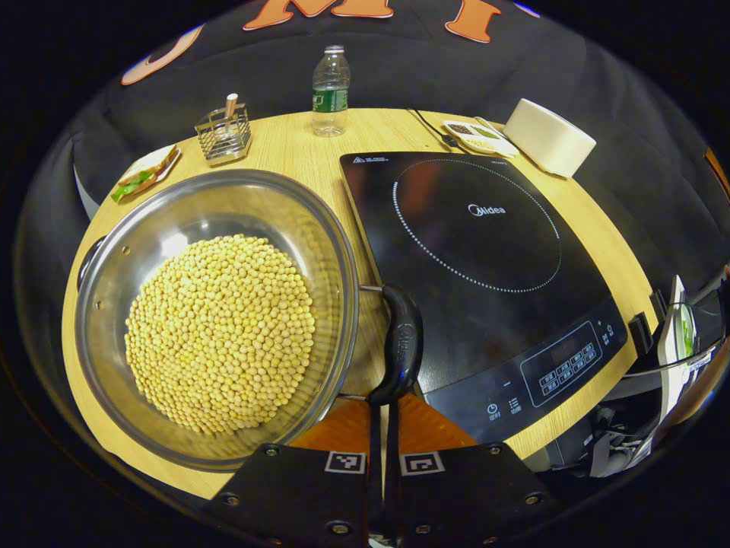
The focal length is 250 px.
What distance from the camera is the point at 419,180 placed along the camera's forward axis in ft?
0.780

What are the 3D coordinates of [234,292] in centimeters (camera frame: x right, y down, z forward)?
(-11.6, 1.8, 19.4)

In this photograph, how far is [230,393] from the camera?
0.150m

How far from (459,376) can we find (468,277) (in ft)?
0.283

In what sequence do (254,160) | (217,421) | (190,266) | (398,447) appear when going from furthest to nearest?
(254,160) > (190,266) > (217,421) > (398,447)

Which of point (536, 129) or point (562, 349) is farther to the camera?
point (536, 129)

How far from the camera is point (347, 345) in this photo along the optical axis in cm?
12.4

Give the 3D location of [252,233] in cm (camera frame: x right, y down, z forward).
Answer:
(-11.2, -4.6, 21.9)

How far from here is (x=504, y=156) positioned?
383mm

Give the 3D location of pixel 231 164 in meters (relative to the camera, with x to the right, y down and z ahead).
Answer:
(-0.228, -0.209, 0.328)

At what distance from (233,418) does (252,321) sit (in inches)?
3.77

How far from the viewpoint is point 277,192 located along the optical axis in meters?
0.186

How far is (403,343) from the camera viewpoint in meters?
0.111

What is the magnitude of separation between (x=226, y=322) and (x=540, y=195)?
0.400 m

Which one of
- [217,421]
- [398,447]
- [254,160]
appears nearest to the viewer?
[398,447]

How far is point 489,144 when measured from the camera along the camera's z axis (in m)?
0.377

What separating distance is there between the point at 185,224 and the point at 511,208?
1.166 ft

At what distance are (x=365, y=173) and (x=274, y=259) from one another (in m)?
0.137

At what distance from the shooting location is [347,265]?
14.9cm

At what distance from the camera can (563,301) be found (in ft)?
0.562

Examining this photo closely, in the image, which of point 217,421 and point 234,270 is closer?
point 217,421

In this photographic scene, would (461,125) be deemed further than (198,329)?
Yes

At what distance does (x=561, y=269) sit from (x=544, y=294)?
5.2cm
